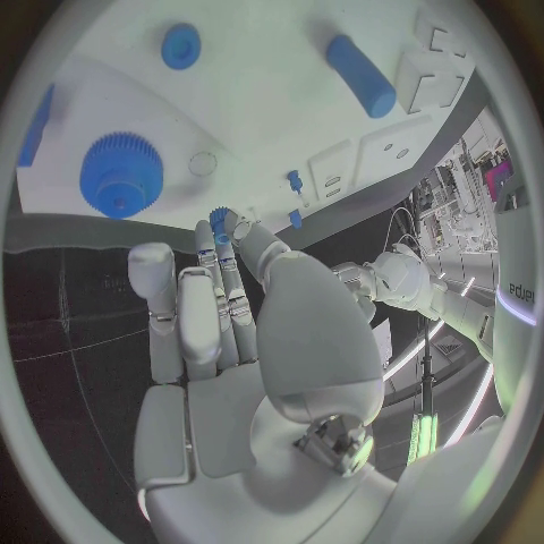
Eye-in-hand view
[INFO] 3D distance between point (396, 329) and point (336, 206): 127.4 cm.
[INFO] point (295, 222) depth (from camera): 26.5 cm.
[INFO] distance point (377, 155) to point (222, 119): 19.4 cm.
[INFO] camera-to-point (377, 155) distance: 14.6 cm.
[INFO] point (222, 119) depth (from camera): 6.9 cm.
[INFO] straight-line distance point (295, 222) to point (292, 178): 10.9 cm.
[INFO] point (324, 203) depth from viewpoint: 27.1 cm.
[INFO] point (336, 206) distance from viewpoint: 32.2 cm.
